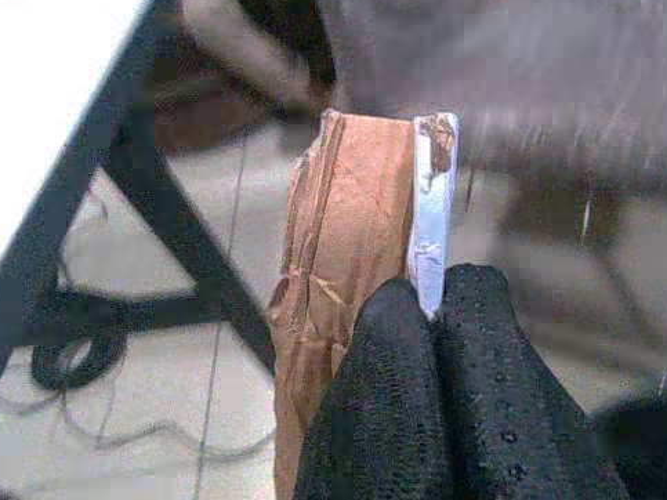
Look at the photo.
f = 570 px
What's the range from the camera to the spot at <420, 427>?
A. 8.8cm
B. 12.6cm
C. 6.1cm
C. 6.1cm
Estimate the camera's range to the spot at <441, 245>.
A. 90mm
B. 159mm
A. 90mm
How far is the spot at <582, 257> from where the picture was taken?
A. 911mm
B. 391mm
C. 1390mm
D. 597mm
A. 911mm
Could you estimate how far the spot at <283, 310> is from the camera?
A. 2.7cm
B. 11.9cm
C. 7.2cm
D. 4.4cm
B. 11.9cm
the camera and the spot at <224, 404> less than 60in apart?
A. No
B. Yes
B. Yes
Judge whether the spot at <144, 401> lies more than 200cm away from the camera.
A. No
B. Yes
A. No
